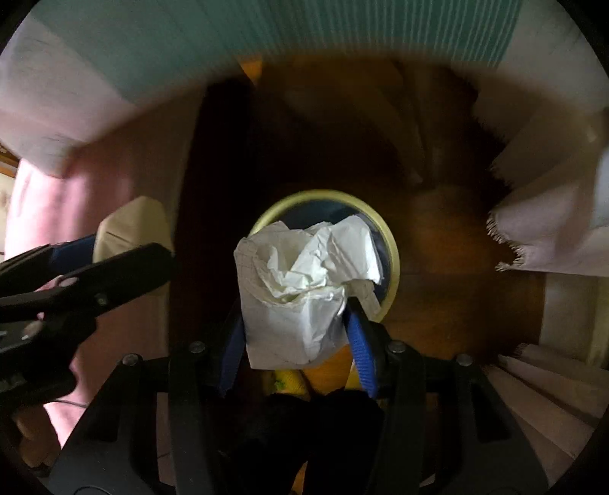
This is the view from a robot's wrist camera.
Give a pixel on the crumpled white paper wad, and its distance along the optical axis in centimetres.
(304, 289), 9.5 centimeters
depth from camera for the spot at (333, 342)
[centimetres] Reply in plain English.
10.6 centimeters.
